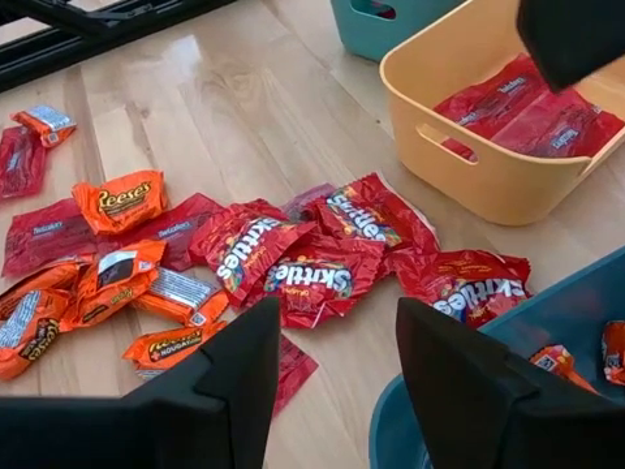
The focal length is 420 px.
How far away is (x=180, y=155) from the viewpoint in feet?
1.247

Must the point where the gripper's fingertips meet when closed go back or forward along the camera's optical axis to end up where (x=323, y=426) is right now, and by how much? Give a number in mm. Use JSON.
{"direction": "forward", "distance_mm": 122}

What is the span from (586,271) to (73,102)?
0.497m

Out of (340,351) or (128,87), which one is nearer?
(340,351)

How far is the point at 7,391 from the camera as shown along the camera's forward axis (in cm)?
26.8

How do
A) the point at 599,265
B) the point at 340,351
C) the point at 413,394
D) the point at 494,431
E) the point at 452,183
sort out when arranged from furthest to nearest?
the point at 452,183, the point at 340,351, the point at 599,265, the point at 413,394, the point at 494,431

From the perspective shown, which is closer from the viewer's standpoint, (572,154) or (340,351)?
(340,351)

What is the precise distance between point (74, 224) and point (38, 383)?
0.410 feet

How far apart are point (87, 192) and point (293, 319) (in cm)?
19.7

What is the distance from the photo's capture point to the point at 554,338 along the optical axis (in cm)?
21.5

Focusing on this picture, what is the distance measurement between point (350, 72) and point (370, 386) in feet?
0.988

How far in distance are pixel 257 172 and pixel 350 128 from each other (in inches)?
3.57

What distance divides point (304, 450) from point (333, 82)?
32.1 cm

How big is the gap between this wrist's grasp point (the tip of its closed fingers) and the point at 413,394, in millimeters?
26

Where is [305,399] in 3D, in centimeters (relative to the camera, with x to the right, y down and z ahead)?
(-0.4, 9.4, 24.1)

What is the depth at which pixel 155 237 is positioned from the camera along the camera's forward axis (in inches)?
12.39

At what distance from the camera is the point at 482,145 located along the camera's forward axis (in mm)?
233

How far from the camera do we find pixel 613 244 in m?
0.272

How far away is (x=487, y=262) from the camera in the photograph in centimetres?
26.5

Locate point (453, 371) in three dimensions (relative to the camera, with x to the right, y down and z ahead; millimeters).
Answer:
(25, 25, 76)

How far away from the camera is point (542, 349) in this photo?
0.715 ft

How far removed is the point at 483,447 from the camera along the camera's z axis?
6.7cm

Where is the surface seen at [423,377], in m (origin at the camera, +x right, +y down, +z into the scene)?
(0.023, 0.030, 0.089)

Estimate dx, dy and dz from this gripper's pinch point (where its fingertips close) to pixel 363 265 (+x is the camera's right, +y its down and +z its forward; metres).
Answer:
(0.025, 0.000, 0.163)

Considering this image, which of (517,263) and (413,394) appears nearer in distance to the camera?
(413,394)

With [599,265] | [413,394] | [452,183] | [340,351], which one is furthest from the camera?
[452,183]

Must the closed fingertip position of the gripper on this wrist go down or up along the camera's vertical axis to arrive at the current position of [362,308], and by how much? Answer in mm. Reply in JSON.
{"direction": "down", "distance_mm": 27}
